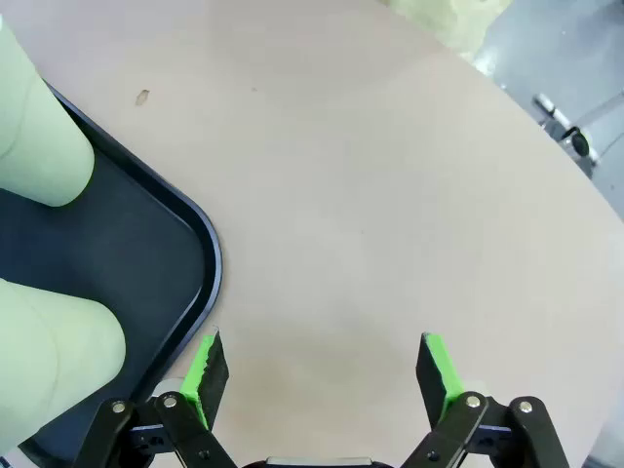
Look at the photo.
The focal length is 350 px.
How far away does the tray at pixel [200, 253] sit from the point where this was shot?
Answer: The camera is 24.1 cm from the tray at pixel [200, 253].
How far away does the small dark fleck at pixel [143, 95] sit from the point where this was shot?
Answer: The camera is 25.8 cm from the small dark fleck at pixel [143, 95].
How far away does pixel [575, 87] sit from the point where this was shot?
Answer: The camera is 130.1 cm from pixel [575, 87].
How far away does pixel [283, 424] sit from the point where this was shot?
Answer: The camera is 23.1 cm from pixel [283, 424].
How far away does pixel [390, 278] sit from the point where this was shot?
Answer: The camera is 25.8 cm from pixel [390, 278].
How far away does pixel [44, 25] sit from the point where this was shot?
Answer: The camera is 25.8 cm from pixel [44, 25].
